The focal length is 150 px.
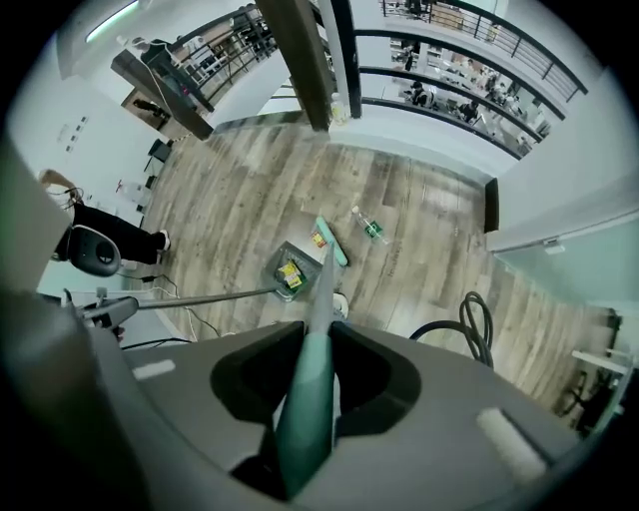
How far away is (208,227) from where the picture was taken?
948mm

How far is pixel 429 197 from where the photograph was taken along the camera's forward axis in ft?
2.104

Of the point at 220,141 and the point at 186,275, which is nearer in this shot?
the point at 186,275

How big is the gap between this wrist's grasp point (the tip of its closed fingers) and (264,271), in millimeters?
747

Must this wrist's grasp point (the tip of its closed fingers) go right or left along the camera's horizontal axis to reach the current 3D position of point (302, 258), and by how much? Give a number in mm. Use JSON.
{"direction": "left", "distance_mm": 82}

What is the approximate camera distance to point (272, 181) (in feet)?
2.827

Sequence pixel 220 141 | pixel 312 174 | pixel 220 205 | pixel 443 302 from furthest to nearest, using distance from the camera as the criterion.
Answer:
pixel 220 141, pixel 220 205, pixel 312 174, pixel 443 302

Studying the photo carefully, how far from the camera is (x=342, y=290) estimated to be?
68.4 cm

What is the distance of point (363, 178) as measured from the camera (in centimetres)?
73.2

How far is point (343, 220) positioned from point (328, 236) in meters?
0.167

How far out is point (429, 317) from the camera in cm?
57.3

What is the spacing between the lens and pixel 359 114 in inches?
25.82

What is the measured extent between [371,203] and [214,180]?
1199mm

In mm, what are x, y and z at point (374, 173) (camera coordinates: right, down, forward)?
(291, -410, 722)

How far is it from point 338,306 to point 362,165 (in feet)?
2.445

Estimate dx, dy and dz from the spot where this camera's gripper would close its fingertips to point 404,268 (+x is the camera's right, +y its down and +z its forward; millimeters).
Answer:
(393, 31, 526)

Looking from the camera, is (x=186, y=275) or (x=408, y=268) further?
(x=186, y=275)

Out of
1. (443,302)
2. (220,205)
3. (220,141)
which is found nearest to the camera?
(443,302)

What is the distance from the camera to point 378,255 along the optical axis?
668 millimetres

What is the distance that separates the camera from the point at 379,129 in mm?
652

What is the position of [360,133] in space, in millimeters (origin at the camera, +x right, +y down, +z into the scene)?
(220, -629, 675)

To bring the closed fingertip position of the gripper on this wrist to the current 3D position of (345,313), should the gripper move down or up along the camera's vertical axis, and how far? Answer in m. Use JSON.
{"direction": "down", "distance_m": 0.241}

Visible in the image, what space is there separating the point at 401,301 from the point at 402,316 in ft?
0.231

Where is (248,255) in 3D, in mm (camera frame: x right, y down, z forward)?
(-417, 26, 830)

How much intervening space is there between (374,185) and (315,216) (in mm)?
349

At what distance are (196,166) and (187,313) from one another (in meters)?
1.371

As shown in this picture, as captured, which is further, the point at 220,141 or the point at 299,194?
the point at 220,141
